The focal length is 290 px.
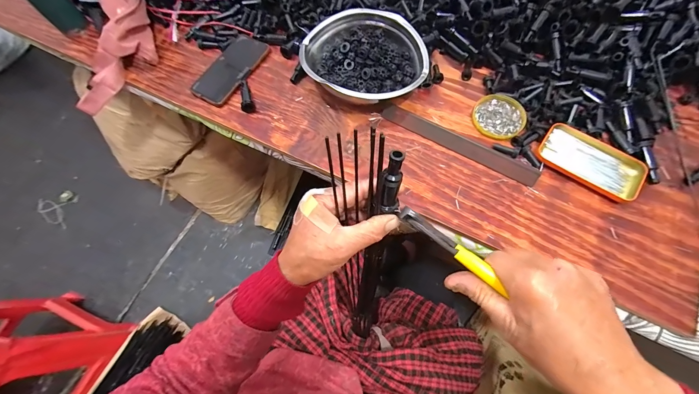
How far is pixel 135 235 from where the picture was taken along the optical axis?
1.313m

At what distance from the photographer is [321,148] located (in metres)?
0.508

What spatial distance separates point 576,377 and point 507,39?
1.719ft

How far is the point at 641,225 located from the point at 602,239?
0.073 m

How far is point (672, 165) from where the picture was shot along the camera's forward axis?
462 millimetres

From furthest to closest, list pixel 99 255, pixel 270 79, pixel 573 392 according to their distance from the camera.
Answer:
pixel 99 255 → pixel 270 79 → pixel 573 392

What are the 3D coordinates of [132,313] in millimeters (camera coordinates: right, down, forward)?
(-884, 476, 1202)

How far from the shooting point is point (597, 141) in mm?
464

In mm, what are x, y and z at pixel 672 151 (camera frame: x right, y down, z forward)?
(515, -72, 471)

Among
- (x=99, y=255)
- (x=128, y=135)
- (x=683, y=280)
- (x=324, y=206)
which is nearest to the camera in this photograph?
(x=324, y=206)

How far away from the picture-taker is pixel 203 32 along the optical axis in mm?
614

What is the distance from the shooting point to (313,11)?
1.944ft

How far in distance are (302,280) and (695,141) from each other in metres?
0.671

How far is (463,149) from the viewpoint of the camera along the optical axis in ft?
1.602

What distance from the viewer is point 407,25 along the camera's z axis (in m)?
0.523

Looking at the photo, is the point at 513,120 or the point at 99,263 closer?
the point at 513,120

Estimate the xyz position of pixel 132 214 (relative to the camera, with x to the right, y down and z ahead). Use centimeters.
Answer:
(-96.2, 7.6, 130.9)

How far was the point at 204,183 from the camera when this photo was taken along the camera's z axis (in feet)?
3.527

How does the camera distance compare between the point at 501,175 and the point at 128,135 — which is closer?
the point at 501,175

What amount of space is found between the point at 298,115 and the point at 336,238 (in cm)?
33.0

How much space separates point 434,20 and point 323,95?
25.1cm

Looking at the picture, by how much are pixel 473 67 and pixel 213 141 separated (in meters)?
0.782

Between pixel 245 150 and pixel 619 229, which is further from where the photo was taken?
pixel 245 150
